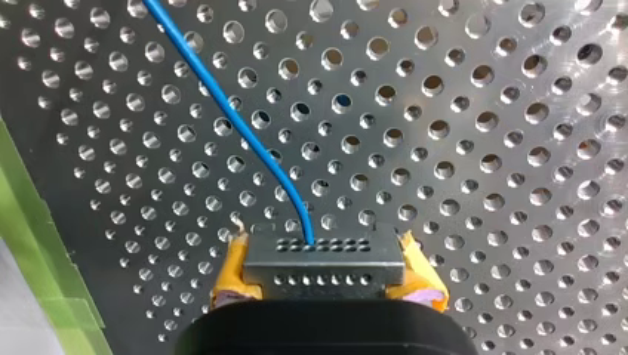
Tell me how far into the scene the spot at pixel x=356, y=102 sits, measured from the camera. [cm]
20.1 centimeters

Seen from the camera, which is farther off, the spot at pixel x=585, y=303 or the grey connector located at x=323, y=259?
the spot at pixel x=585, y=303

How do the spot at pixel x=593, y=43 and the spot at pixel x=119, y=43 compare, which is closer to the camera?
the spot at pixel x=593, y=43

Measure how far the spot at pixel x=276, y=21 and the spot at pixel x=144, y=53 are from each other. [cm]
6.5 centimeters

